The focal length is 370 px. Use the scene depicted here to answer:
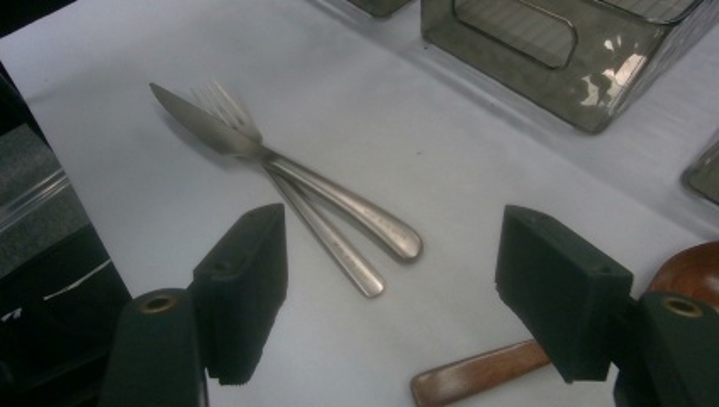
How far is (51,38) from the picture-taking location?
0.357m

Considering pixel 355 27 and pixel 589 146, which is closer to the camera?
pixel 589 146

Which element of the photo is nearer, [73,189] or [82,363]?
[82,363]

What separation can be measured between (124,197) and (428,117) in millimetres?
215

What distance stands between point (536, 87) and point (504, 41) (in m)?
0.035

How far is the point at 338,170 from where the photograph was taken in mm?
239

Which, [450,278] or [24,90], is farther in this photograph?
[24,90]

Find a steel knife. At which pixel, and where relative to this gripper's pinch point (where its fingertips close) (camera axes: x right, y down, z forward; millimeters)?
[280, 160], offset (-59, -37, 124)

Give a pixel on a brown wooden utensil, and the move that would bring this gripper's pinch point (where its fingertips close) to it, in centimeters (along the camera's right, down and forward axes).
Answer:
(484, 373), offset (4.8, 6.9, 5.4)

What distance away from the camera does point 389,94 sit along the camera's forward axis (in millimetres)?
265

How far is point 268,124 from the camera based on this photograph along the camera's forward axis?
26.6 cm

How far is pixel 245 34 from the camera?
32.2cm

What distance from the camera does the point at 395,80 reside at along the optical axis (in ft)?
0.888

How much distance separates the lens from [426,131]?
0.801 feet

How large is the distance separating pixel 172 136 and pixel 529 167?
0.250m

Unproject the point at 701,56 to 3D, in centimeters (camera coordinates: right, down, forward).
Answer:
(22.7, -9.8, 24.3)

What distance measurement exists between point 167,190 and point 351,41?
0.597 ft

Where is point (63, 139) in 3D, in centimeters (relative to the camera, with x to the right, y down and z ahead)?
(-23.2, -5.1, 28.8)

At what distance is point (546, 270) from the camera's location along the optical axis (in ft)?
0.259
